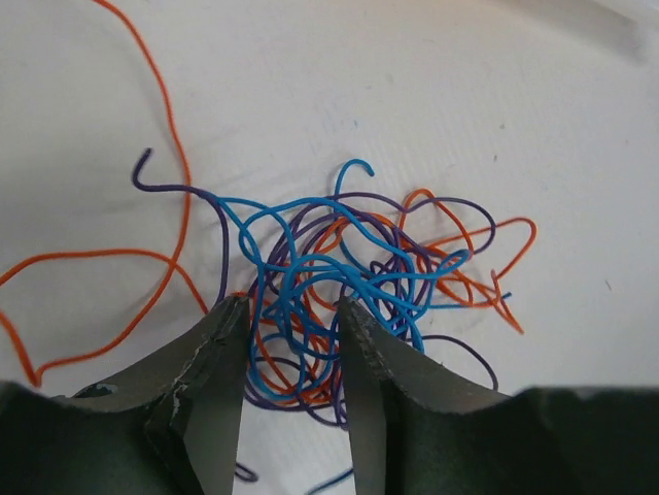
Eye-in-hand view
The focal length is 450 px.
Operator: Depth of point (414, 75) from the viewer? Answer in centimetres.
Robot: Approx. 20.6 centimetres.
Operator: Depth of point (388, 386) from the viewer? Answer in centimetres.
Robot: Approx. 7.6 centimetres.
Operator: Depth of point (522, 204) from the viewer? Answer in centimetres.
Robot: Approx. 23.1 centimetres.
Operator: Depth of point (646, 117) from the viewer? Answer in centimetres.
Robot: Approx. 27.3 centimetres.
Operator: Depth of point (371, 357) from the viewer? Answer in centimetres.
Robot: Approx. 9.2 centimetres.
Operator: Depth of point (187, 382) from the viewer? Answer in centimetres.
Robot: Approx. 7.7 centimetres.
